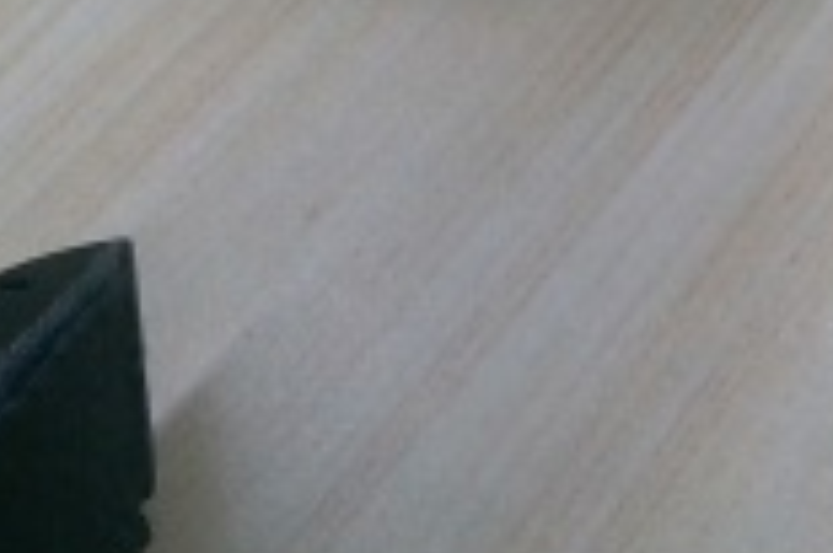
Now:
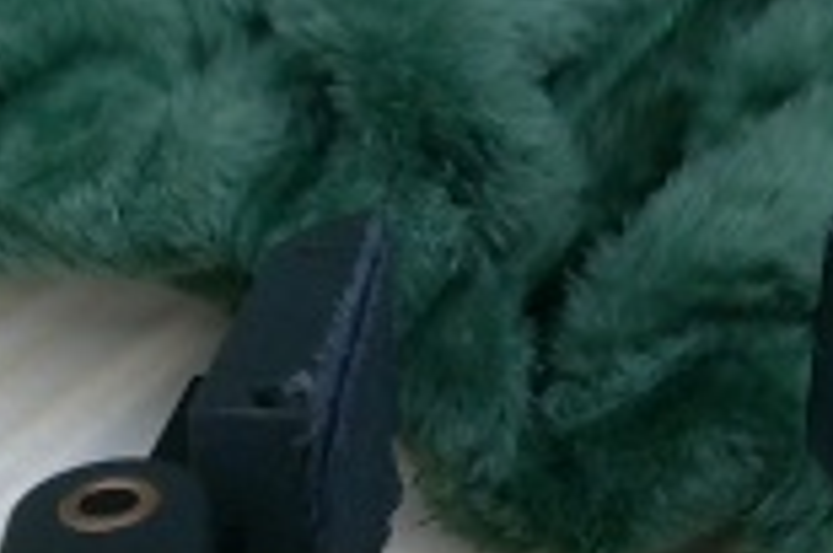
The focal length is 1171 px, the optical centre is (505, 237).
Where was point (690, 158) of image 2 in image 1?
out of view
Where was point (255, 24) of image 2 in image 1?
out of view
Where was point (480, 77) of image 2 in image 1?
out of view
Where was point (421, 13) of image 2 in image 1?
out of view
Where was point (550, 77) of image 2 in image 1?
out of view
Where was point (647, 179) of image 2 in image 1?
out of view
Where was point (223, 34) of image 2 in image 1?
out of view
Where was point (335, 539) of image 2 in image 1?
on the gripper
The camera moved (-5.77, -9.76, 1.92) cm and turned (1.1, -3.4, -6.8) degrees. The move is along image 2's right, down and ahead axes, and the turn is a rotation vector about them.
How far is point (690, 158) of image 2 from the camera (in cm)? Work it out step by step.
Same point in image 1: out of view, so can't triangulate
Depth by eye ≈ 11.0 cm
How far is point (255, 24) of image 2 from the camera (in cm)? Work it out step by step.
Same point in image 1: out of view, so can't triangulate
Depth by eye ≈ 11.1 cm
